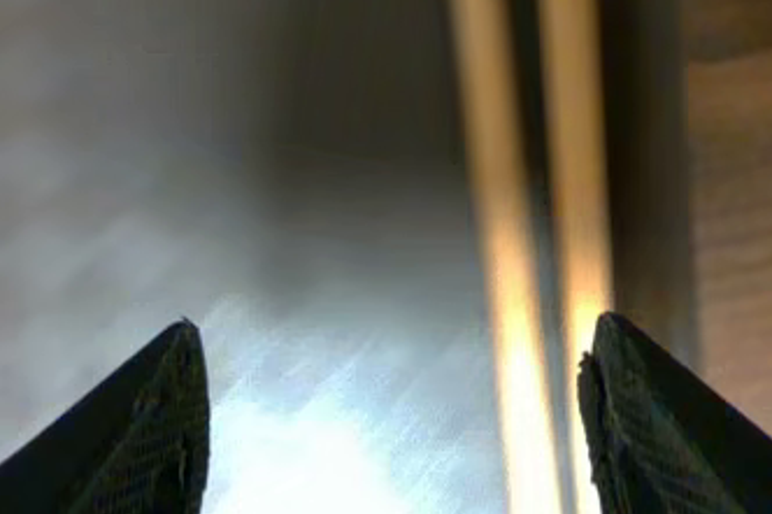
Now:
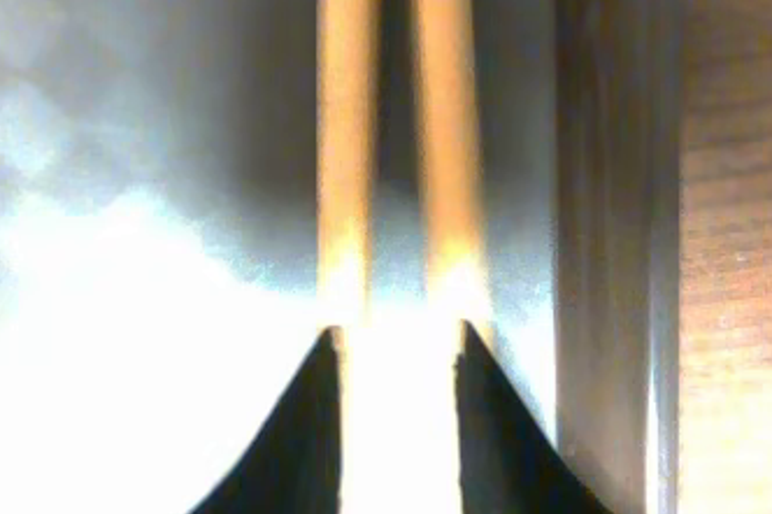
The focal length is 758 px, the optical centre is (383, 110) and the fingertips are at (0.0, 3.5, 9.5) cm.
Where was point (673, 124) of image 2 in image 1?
[687, 228]
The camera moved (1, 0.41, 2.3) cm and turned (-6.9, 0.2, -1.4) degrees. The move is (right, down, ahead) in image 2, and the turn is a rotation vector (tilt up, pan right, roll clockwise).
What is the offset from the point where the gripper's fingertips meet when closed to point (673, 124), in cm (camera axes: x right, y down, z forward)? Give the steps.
Same point in image 1: (687, 228)
Lens distortion: small, but the shift is too small to rely on once the turn is undone
Depth by eye ≈ 12.1 cm
Right of the camera = (x - centre x) × depth / focal length = (673 - 383) × 12.1 / 758 = 4.6 cm
Down from the camera = (y - centre y) × depth / focal length = (124 - 110) × 12.1 / 758 = 0.2 cm
From the fingertips = (right, down, depth) - fingertips = (4.6, 0.2, 12.1) - (0.0, 3.5, 9.5) = (4.6, -3.3, 2.6) cm
Between the fingers? no
